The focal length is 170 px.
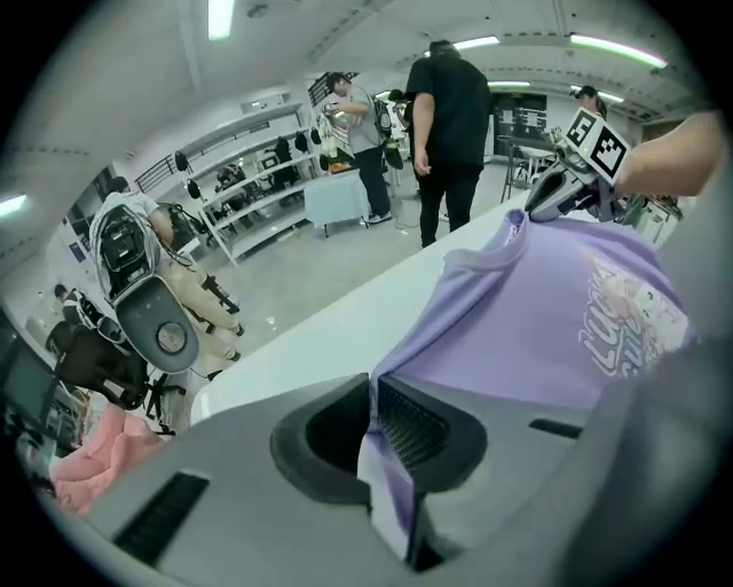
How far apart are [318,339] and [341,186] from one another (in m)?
1.96

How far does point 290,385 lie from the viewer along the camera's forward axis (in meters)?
0.13

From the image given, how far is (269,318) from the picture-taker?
1357 mm

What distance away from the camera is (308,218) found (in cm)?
190.8

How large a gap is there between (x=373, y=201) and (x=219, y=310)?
1.94 m

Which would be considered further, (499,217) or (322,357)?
(499,217)

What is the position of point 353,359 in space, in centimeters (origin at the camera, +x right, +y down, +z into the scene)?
(-1.3, 5.5, 13.3)

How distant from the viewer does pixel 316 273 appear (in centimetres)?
167.3

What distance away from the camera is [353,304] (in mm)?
177

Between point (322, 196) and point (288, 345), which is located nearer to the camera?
point (288, 345)

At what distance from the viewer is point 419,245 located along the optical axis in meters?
1.66

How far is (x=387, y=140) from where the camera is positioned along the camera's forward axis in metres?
1.43

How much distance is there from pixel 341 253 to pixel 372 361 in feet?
5.83

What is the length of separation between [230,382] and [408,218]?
2322 mm

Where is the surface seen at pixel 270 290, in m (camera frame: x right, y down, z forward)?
(-1.005, -0.002, 1.628)

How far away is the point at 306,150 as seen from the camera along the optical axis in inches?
80.46

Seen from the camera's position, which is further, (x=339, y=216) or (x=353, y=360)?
(x=339, y=216)
